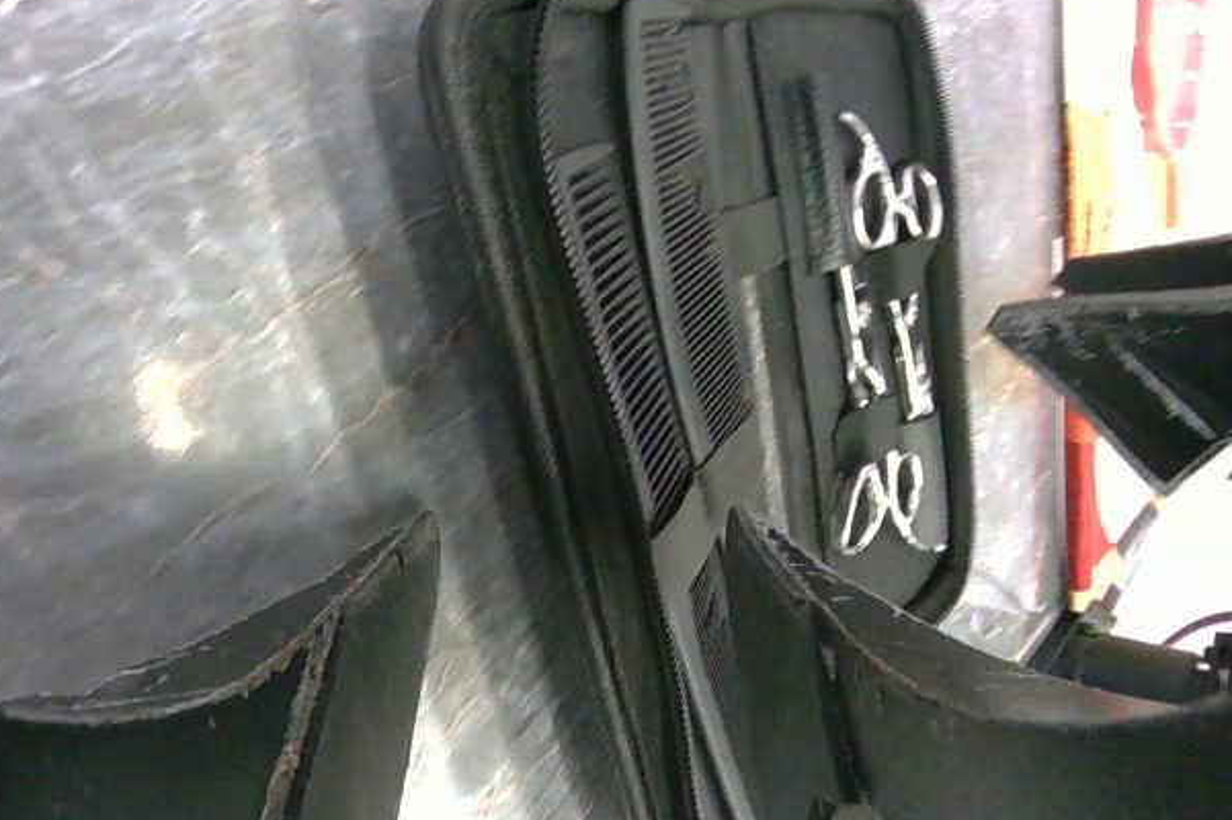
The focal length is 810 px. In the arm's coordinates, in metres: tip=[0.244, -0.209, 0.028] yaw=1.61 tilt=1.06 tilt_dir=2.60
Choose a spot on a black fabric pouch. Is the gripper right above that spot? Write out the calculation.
Black fabric pouch: pixel (654, 160)
Going straight down, the gripper lands at: (500, 517)
Gap right in the image ≈ 0.030 m
Gap up in the image ≈ 0.074 m
Image right, in the arm's axes = (cos(yaw), sin(yaw)) = (cos(1.61), sin(1.61)) = (-0.039, 0.999)
Image up, in the arm's axes = (-sin(yaw), cos(yaw)) = (-0.999, -0.039)
Move = gap right × image right + gap up × image up = 0.030 × (-0.039, 0.999) + 0.074 × (-0.999, -0.039) = (-0.075, 0.027) m
New position = tip + move = (0.244, -0.209) + (-0.075, 0.027) = (0.169, -0.182) m
Length of the move = √((-0.075)² + 0.027²) = 0.080 m
Lined up (within 0.02 m)? 0.080 ≥ 0.02, so no
